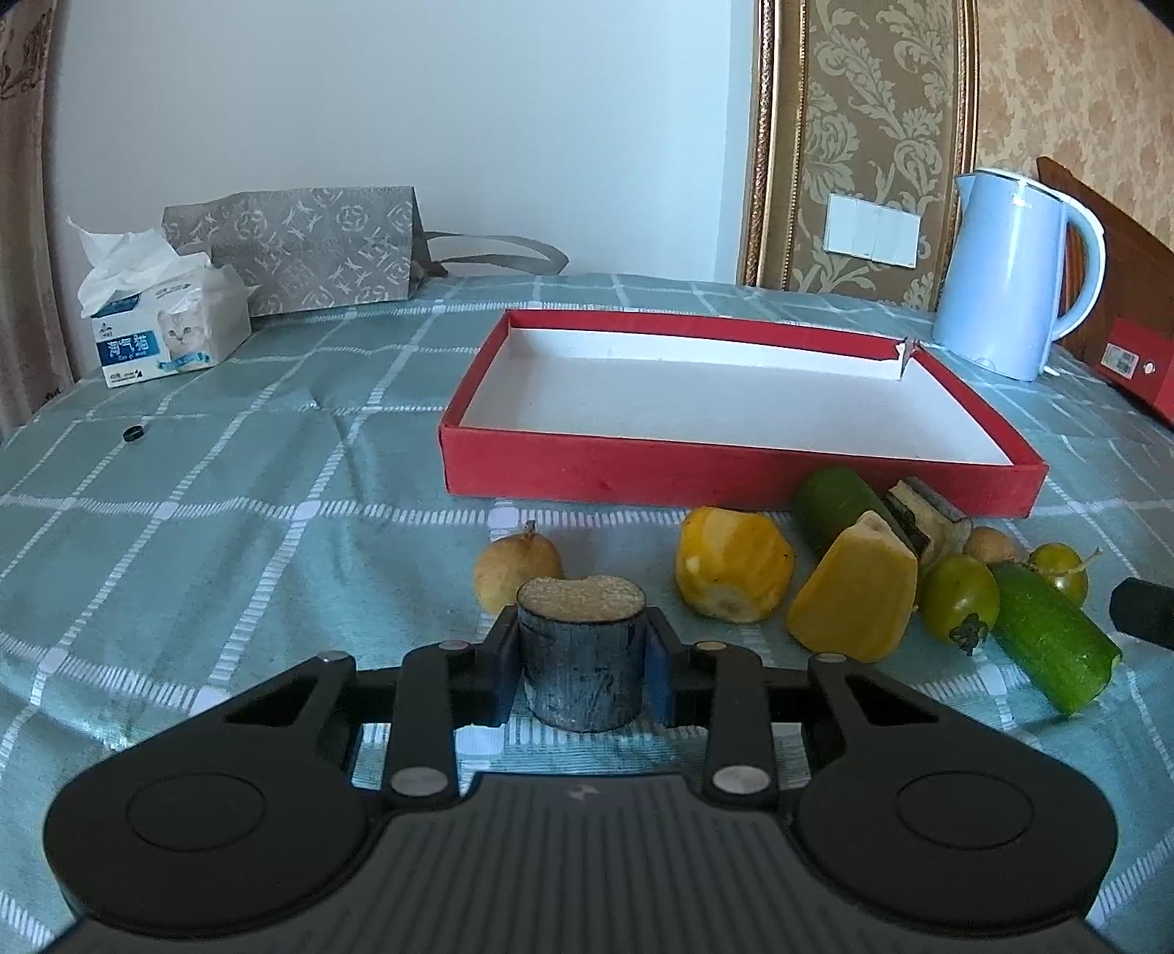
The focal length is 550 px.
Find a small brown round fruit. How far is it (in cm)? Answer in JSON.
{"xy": [511, 561], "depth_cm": 17.3}
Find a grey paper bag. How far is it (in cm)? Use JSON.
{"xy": [307, 246], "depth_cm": 45.4}
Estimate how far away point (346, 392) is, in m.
0.329
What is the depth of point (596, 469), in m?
0.225
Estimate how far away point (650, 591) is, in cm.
19.5
